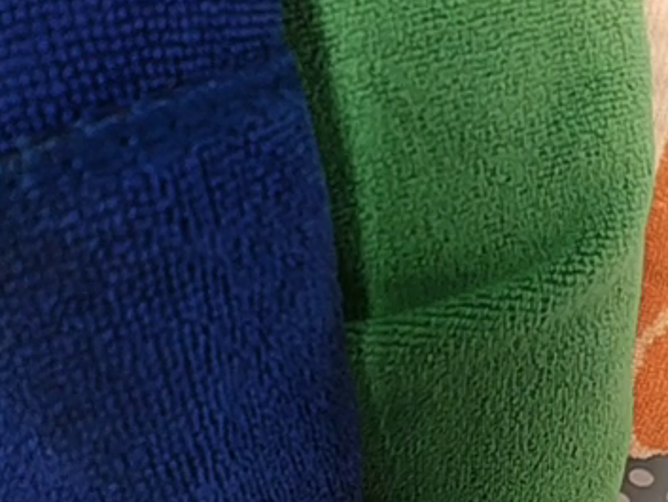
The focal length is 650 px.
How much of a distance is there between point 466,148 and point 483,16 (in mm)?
18

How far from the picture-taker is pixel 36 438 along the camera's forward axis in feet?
0.167

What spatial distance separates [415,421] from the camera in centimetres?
9.4

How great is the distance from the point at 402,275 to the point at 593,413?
4.4cm

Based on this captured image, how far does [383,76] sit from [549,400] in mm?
56

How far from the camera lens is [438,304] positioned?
3.55 inches

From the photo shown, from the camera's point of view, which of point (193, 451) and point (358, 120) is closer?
point (193, 451)

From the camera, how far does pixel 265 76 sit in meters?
0.062

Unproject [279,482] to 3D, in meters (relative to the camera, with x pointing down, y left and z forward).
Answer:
(0.024, 0.006, 0.065)

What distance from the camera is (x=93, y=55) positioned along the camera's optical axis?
0.165ft

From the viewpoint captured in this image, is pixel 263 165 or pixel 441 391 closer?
pixel 263 165

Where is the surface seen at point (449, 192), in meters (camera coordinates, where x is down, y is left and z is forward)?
(-0.008, -0.015, 0.086)

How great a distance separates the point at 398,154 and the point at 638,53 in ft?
0.153

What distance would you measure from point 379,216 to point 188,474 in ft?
0.140

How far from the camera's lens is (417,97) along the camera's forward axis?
8.1 cm

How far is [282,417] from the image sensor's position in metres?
0.065

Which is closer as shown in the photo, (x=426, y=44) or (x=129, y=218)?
(x=129, y=218)

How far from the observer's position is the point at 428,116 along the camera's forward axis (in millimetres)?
82

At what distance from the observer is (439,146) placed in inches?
3.28

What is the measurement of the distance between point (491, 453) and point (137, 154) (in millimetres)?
73

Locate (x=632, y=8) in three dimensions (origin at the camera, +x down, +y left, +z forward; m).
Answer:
(-0.040, -0.048, 0.091)
